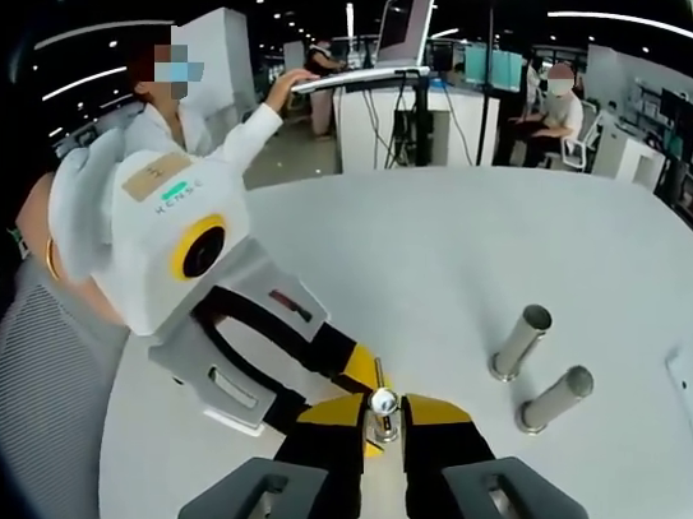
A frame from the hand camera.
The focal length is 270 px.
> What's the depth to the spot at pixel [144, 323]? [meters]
The depth is 0.078 meters.
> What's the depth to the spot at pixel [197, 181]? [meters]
The depth is 0.075 meters.
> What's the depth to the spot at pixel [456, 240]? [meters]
The depth is 0.285 meters.
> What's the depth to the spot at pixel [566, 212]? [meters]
The depth is 0.314 meters.
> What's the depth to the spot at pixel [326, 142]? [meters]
The depth is 3.278 meters.
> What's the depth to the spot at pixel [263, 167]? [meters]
The depth is 2.807 meters.
